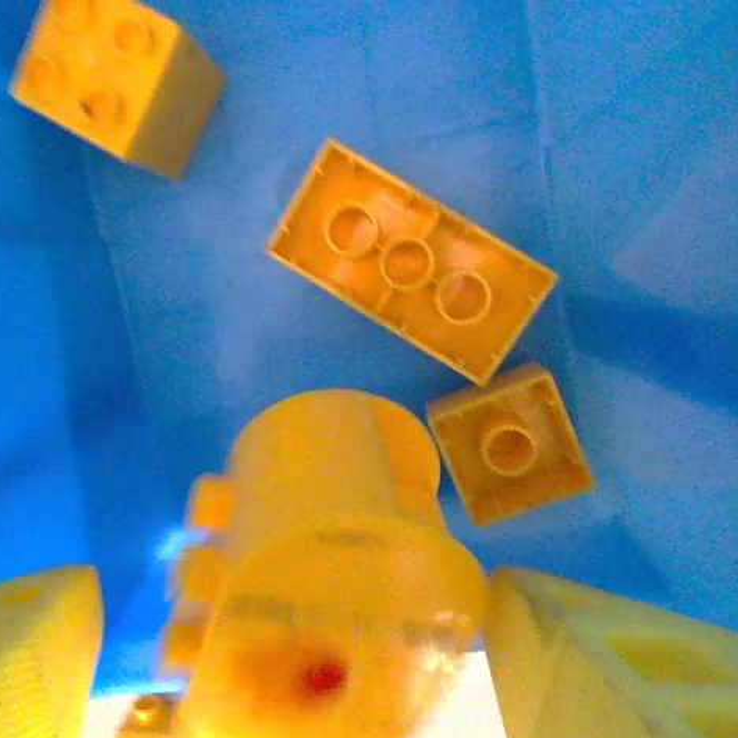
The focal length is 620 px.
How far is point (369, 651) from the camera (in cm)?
8.1
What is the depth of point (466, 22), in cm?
15.7
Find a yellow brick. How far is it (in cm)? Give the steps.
Position in the image: (110, 69)
Opposite edges: (31, 35), (208, 117)
Size in pixels = √((208 − 31)² + (117 − 35)²) = 195 px
Actual size ≈ 4.7 cm
Distance from the camera = focal length × actual size / size in pixels = 620 × 4.7 / 195 = 14.9 cm
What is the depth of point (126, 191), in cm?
18.1
